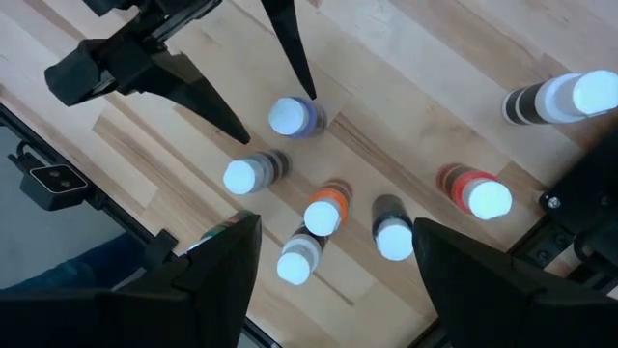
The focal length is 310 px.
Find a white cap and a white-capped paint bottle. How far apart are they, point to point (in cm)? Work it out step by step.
White cap: pixel (288, 116), depth ~ 22.9 cm
White-capped paint bottle: pixel (254, 170), depth ~ 24.0 cm
Gap in the image plane ~ 4.7 cm
Depth gap = 24.0 - 22.9 = 1.1 cm
Straight-line distance = sqrt(gap in the image plane**2 + depth gap**2) = sqrt(4.7**2 + 1.1**2) = 4.8 cm
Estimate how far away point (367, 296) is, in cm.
33.9
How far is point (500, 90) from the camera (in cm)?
28.8
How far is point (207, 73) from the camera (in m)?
0.34
